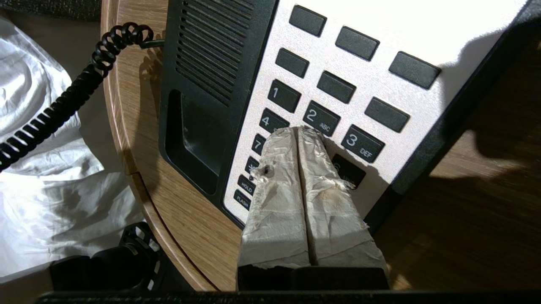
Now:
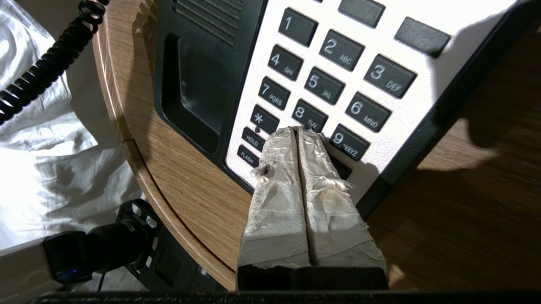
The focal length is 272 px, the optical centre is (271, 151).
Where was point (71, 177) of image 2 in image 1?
[77, 201]
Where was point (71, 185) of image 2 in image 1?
[77, 208]
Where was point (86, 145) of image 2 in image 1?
[93, 170]
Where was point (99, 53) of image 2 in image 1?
[109, 93]
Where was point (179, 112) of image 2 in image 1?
[181, 153]
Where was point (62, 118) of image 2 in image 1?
[71, 144]
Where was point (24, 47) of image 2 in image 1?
[39, 80]
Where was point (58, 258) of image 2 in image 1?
[62, 283]
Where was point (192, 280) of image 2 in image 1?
out of view
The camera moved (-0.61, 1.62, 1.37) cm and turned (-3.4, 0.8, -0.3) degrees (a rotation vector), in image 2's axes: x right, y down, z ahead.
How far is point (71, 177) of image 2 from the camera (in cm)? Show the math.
Same point in image 1: (77, 201)
Lens distortion: small
Corrected for the turn = (77, 201) rotated by (3.4, -0.8, 0.3) degrees = (73, 184)
Parallax in y = 184 − 177 = 7 px, too small to triangulate
Estimated depth ≈ 57.1 cm
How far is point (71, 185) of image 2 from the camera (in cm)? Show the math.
Same point in image 1: (77, 208)
Lens distortion: small
Corrected for the turn = (77, 208) rotated by (3.4, -0.8, 0.3) degrees = (73, 191)
Parallax in y = 191 − 185 = 6 px, too small to triangulate
Estimated depth ≈ 57.4 cm
